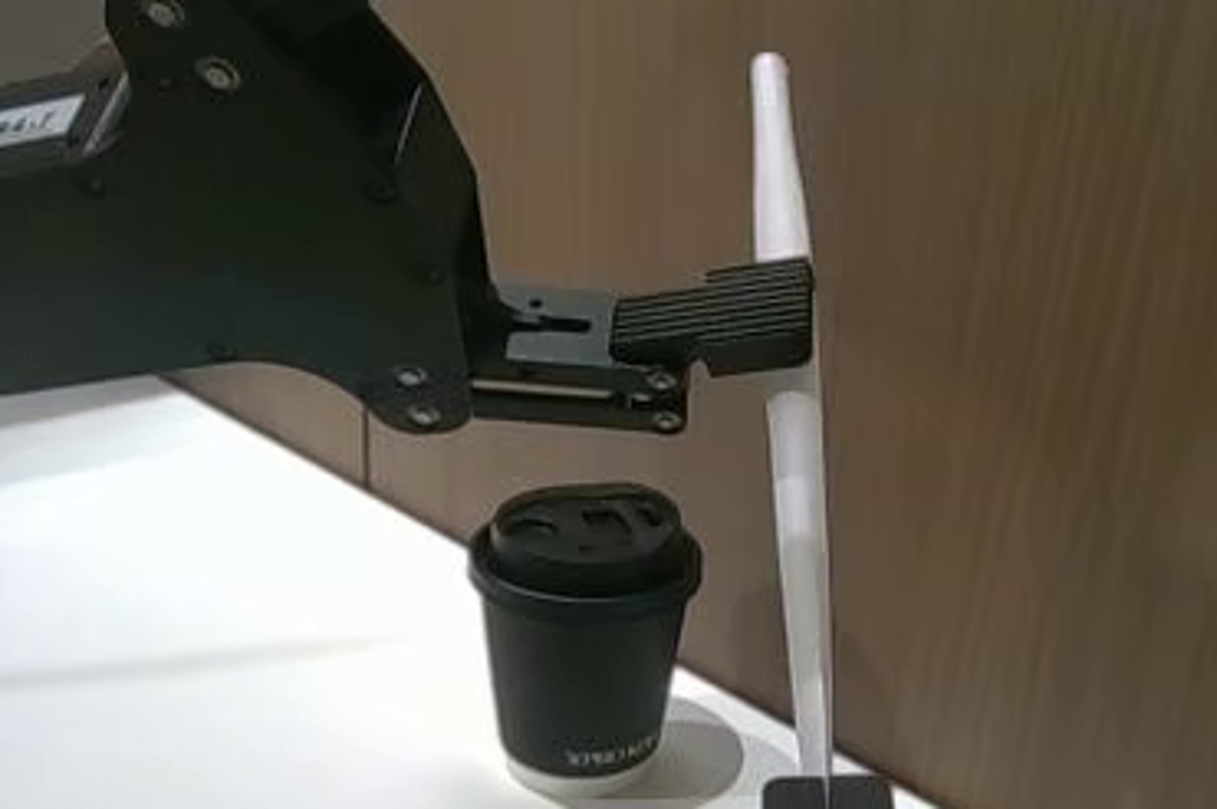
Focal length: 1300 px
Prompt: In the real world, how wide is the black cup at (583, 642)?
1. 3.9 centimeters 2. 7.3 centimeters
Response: 2. 7.3 centimeters

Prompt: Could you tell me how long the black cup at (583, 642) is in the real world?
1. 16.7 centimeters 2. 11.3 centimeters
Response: 2. 11.3 centimeters

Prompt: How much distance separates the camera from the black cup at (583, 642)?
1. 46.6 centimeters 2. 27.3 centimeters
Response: 1. 46.6 centimeters

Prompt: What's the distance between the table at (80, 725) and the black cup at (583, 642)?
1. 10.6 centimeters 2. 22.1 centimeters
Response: 2. 22.1 centimeters

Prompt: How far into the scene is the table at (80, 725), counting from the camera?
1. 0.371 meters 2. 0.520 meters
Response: 2. 0.520 meters

